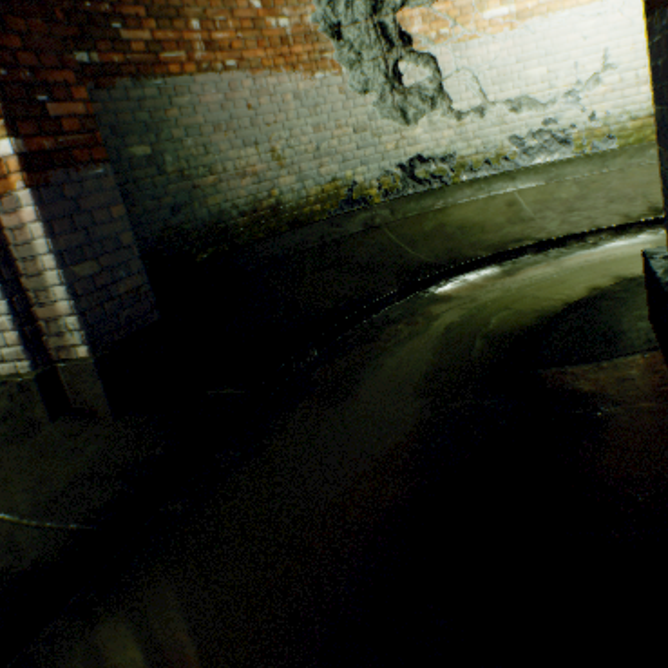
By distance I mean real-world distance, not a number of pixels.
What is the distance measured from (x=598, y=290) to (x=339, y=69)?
3942mm

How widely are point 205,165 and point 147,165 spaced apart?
632mm

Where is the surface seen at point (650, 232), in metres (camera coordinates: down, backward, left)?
(-1.00, -5.33, -3.09)

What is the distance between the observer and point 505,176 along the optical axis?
264 inches

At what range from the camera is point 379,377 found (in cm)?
371

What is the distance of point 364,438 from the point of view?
302cm

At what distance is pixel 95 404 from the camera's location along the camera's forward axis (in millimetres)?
3584

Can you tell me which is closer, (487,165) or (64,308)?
(64,308)

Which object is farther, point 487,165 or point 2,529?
point 487,165

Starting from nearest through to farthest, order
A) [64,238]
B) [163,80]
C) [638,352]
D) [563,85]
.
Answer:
1. [638,352]
2. [64,238]
3. [163,80]
4. [563,85]

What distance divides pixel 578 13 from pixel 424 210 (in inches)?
111

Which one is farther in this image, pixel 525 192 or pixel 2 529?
pixel 525 192

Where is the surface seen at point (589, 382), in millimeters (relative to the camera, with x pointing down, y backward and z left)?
(220, -2658, -1204)

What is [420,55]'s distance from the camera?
634cm

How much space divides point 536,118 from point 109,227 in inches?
201

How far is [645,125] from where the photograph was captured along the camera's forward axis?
6.29m

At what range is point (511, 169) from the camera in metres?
6.78

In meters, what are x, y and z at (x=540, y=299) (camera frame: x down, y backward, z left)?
(-0.28, -4.32, -1.59)

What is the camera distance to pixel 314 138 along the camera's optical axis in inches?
244

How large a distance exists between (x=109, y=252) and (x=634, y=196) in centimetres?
531

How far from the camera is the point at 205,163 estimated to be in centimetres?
542

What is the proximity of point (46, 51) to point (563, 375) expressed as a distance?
11.3ft

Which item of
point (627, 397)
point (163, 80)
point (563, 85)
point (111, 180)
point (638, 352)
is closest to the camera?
point (627, 397)
